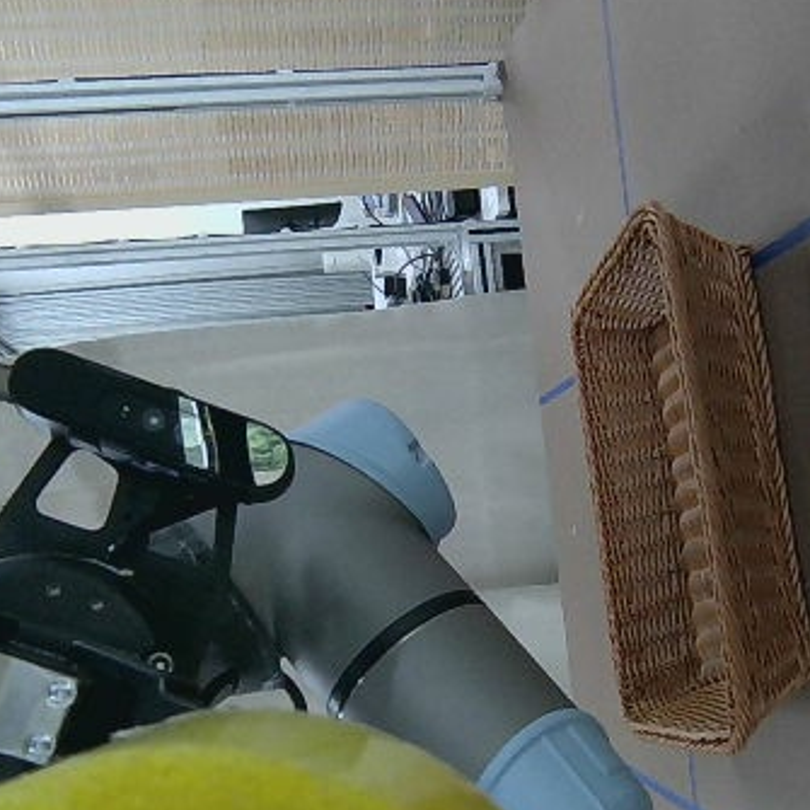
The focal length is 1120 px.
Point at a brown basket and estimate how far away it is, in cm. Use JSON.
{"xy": [654, 494], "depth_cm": 86.6}
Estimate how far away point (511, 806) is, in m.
0.410
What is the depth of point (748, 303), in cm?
68.5
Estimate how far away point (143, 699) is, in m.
0.249
